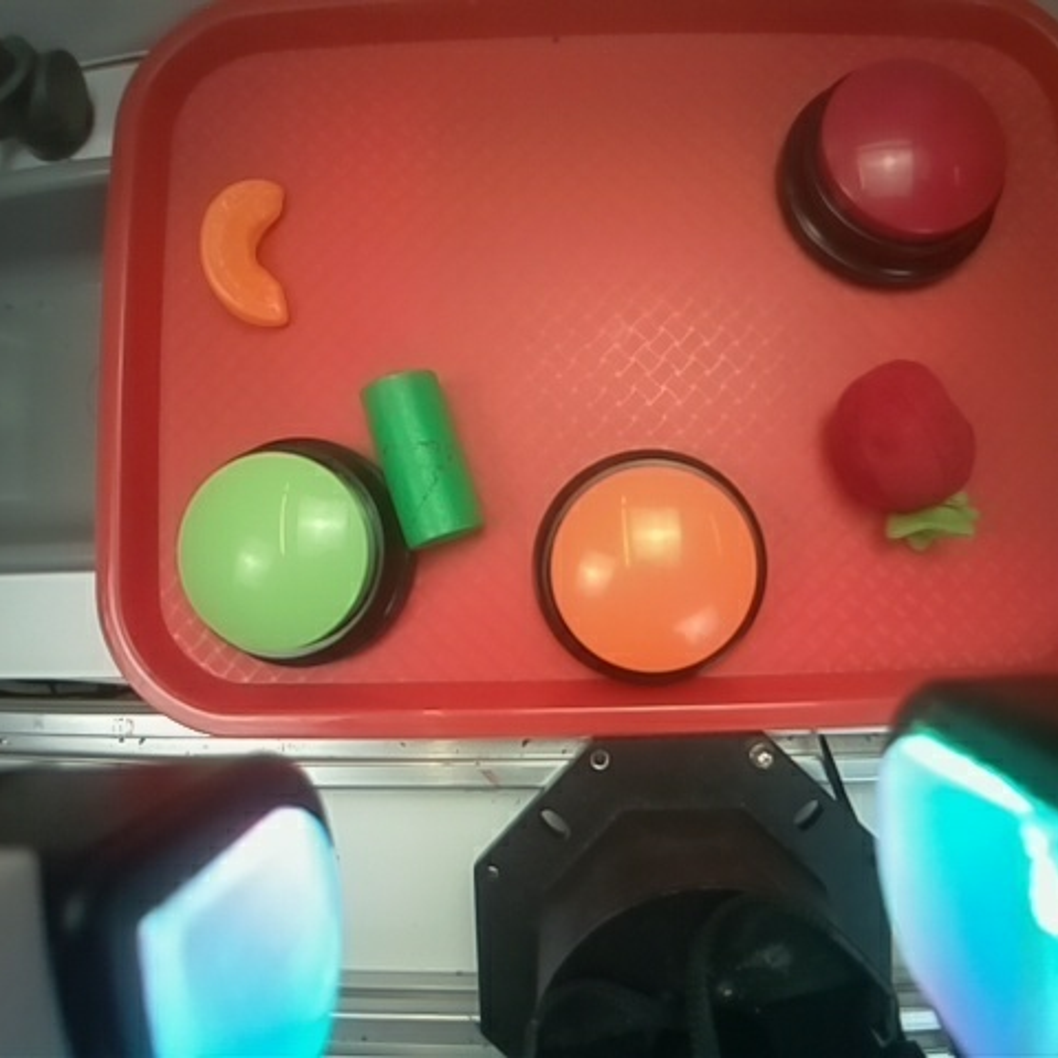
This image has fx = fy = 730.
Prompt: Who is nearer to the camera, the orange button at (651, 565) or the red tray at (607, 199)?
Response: orange button

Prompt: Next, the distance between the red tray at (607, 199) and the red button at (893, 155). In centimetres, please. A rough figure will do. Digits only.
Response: 11

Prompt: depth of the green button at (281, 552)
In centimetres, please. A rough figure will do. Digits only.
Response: 25

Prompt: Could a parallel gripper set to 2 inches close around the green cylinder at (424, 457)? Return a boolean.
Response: true

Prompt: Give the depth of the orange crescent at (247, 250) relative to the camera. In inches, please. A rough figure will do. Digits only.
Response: 11

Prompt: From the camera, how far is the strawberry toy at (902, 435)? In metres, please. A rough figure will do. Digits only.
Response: 0.26

